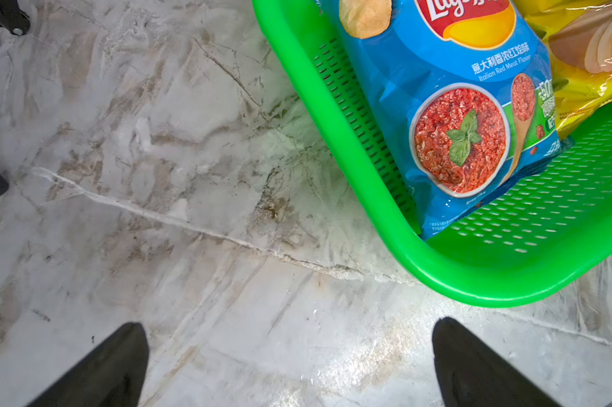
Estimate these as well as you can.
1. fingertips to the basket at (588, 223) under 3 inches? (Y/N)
N
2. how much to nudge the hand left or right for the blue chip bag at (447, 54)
right: 4.0 inches
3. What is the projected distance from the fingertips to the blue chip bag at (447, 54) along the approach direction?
5.4 inches
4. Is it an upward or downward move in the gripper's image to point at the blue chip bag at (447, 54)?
up
